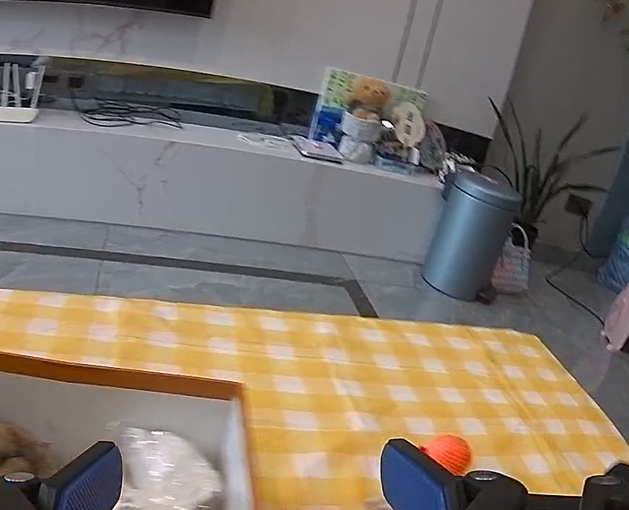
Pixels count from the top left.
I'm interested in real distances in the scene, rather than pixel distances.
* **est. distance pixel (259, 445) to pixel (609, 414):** 4 ft
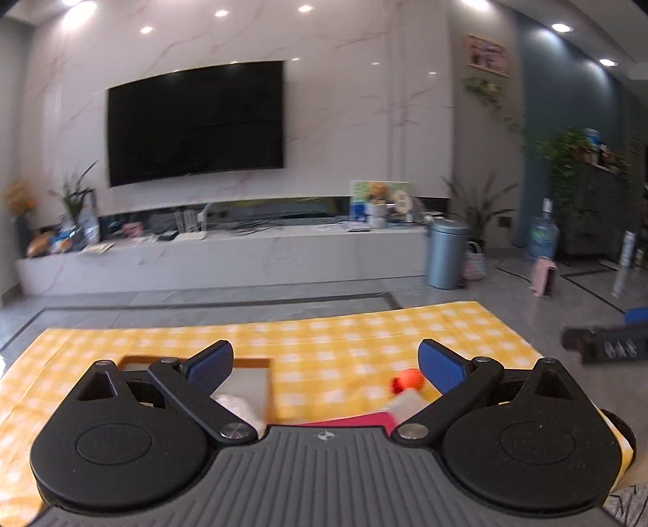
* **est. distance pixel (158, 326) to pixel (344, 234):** 4 ft
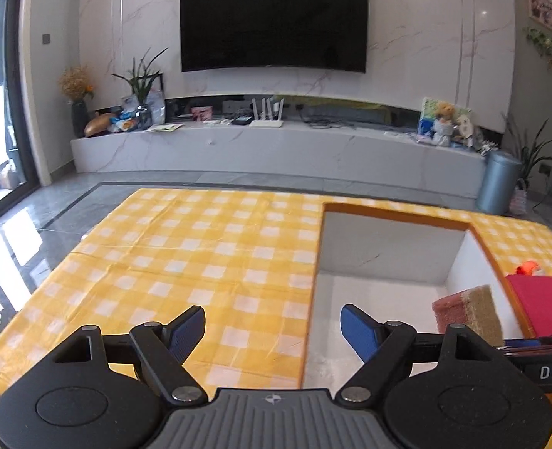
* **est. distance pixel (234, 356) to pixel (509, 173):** 6 ft
